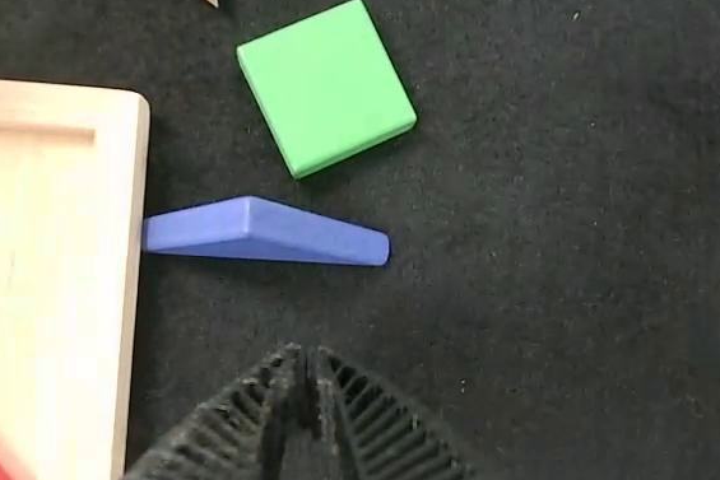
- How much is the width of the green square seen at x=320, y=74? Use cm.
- 3.6 cm
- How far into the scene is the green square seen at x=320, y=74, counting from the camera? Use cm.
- 15.1 cm
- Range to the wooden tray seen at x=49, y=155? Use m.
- 0.153 m
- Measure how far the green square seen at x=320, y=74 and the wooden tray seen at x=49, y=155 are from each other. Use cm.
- 7.5 cm
